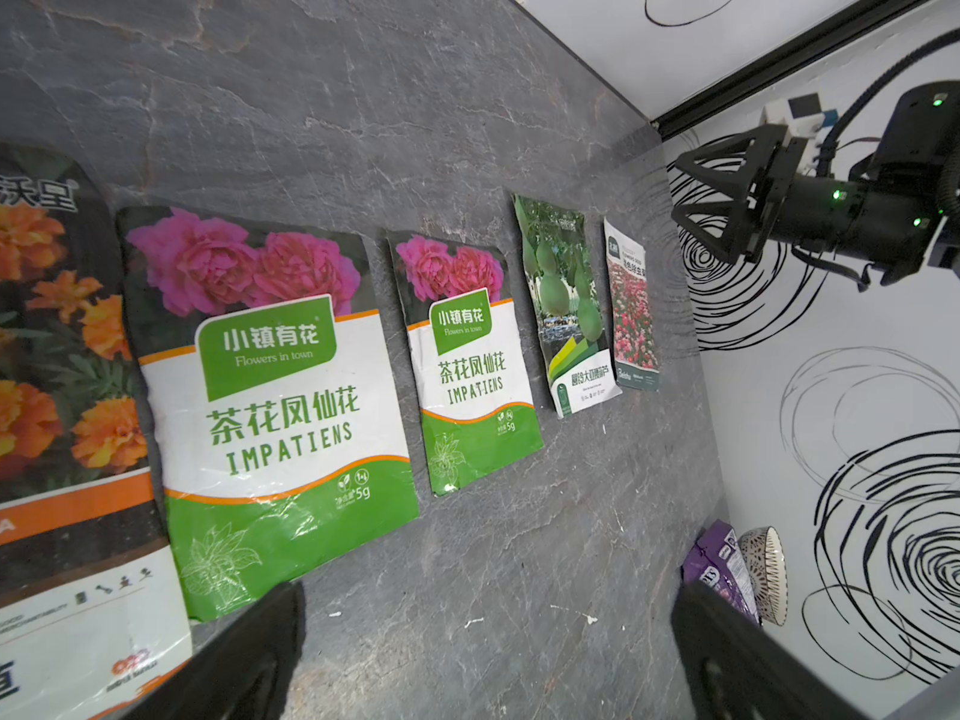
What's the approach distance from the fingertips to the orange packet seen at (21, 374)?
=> roughly 48 millimeters
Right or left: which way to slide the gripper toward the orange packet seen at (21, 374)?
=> left
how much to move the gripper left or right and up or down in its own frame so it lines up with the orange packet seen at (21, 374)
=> left 145 millimeters, up 29 millimeters
